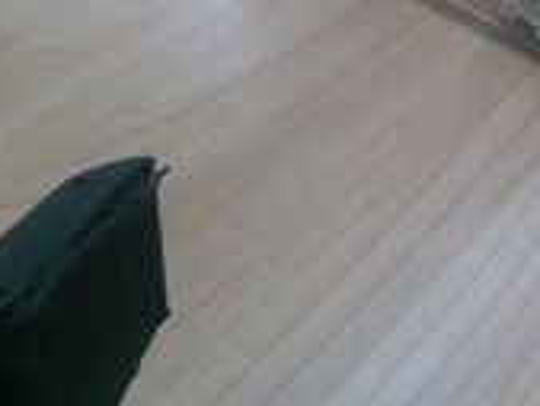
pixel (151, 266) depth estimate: 10 cm
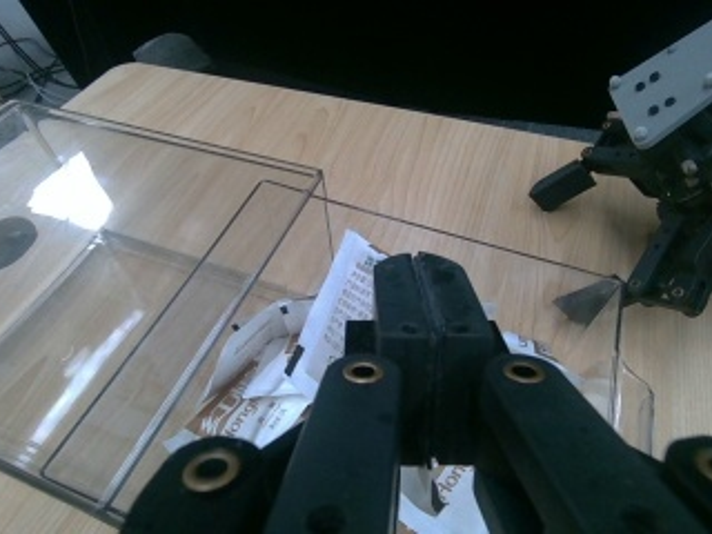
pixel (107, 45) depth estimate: 122 cm
